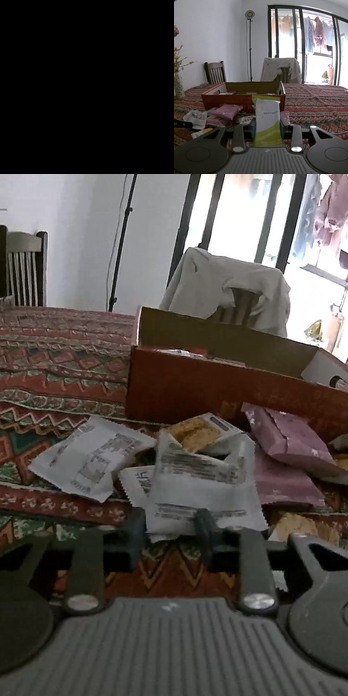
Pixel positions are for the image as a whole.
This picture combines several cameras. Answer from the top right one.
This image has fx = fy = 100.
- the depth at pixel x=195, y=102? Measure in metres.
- Roughly 0.45 m.
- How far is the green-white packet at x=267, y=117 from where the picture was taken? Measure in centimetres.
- Depth: 11 cm.
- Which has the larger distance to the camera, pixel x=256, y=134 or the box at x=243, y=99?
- The box at x=243, y=99 is deeper.
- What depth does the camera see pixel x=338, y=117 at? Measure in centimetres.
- Estimated at 26 cm.
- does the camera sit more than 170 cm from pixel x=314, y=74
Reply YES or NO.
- YES.
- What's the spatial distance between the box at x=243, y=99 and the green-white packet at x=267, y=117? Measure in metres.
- I'd say 0.23 m.
